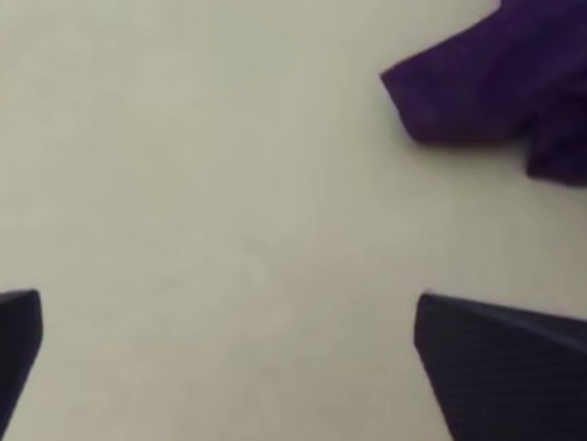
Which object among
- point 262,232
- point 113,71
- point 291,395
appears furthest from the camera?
point 113,71

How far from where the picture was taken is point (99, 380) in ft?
0.82

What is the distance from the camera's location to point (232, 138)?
0.999 feet

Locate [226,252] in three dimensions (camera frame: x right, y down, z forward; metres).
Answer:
(-0.029, 0.014, 0.277)

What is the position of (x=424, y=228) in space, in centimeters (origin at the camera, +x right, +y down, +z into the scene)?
(5.9, 0.4, 28.3)

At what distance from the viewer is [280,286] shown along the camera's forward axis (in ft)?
0.89

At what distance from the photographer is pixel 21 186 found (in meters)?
0.29

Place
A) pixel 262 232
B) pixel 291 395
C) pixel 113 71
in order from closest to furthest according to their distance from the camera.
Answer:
pixel 291 395 < pixel 262 232 < pixel 113 71

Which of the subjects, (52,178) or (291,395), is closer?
(291,395)

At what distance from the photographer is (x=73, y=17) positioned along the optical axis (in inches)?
13.53

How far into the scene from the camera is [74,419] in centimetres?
24.1

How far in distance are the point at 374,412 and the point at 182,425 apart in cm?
7.6

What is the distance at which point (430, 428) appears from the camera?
0.24 m

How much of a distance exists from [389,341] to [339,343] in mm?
21

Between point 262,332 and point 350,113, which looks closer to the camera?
point 262,332

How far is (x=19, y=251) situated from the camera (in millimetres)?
275

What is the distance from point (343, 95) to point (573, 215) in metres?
0.13

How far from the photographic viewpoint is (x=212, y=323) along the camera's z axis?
10.32 inches

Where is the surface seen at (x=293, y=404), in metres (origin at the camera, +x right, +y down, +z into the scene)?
(0.001, 0.073, 0.247)

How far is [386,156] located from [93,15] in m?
0.19

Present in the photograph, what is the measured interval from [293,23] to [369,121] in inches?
3.03

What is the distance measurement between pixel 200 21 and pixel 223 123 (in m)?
0.07

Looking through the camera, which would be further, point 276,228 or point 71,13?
point 71,13
